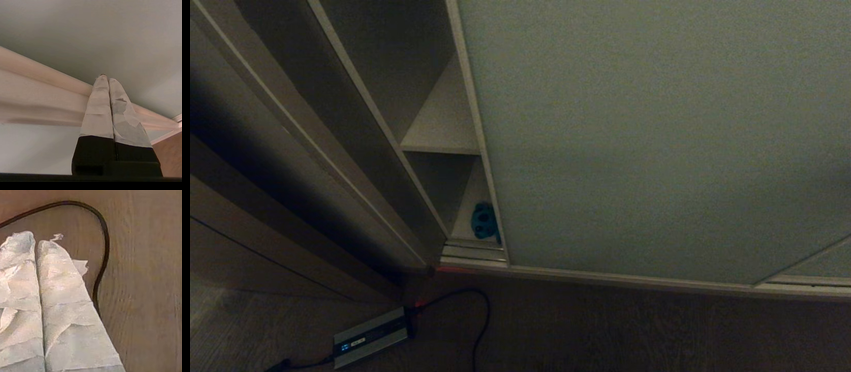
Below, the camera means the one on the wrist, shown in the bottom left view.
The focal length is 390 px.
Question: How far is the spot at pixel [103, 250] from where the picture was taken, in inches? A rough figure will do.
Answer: approx. 31 in

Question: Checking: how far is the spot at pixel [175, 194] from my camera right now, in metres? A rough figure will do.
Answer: approx. 0.86 m

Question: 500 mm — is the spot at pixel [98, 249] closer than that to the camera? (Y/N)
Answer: N

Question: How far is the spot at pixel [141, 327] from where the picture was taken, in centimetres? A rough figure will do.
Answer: approx. 77 cm

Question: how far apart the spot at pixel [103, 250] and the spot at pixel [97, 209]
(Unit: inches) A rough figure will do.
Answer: approx. 4 in

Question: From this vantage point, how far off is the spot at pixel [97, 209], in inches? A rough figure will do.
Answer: approx. 32 in

